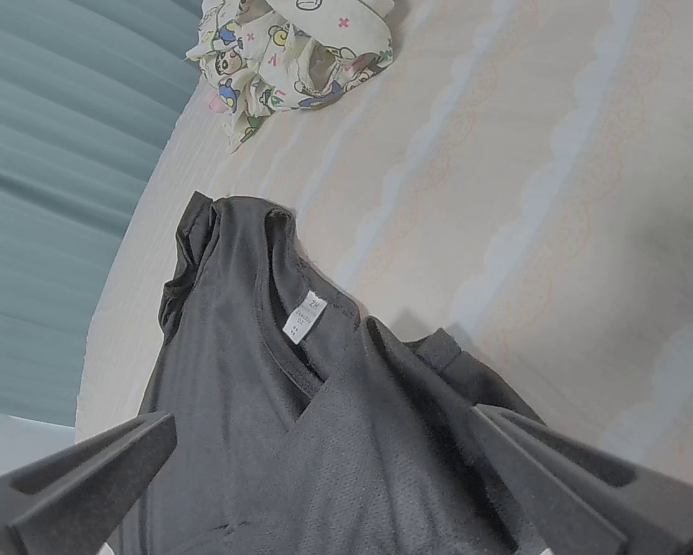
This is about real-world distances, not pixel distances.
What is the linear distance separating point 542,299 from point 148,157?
166.1cm

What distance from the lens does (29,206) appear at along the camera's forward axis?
1.072 meters

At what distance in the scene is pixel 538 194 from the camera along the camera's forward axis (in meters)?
0.122

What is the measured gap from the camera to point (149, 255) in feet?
1.993

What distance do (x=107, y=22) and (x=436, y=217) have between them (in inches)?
64.17

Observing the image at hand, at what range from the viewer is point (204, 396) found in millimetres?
257

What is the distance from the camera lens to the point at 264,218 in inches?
9.66

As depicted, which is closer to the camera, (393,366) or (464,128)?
(393,366)

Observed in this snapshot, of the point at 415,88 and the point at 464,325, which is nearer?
the point at 464,325

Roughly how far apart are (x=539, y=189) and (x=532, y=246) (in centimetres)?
2.5

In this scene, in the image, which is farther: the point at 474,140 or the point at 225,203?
the point at 225,203

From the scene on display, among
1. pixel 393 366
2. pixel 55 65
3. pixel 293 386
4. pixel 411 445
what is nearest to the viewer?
pixel 411 445

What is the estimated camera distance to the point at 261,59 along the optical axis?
263 mm

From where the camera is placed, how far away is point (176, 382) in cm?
31.2

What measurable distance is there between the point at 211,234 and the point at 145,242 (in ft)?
1.547

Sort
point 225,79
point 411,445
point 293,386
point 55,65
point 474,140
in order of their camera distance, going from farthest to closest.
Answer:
point 55,65, point 225,79, point 293,386, point 474,140, point 411,445

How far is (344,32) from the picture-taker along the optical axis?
18.9 centimetres

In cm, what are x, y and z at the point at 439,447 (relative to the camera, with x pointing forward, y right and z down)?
(10.0, 3.2, 5.6)

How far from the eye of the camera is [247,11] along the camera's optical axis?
9.47 inches

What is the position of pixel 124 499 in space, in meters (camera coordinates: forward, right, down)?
(0.061, -0.054, 0.057)

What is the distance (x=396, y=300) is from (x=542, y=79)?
13.2 cm

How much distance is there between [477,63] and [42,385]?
2631 mm

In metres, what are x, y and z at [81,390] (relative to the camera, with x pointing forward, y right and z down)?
(0.992, -1.030, 0.469)
